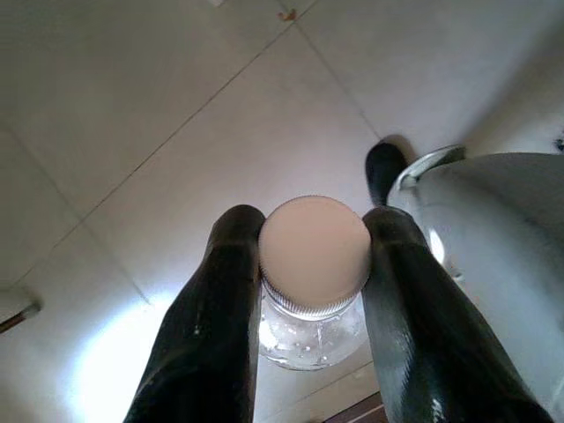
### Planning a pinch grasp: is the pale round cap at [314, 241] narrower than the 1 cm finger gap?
No.

